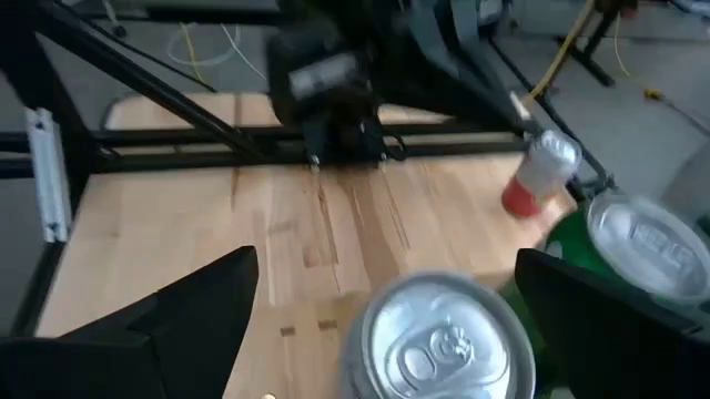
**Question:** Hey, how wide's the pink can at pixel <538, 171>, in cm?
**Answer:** approximately 5.9cm

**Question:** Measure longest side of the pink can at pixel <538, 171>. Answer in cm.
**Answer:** approximately 13.2cm

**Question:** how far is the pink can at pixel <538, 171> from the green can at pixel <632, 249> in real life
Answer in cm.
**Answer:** approximately 36.4cm

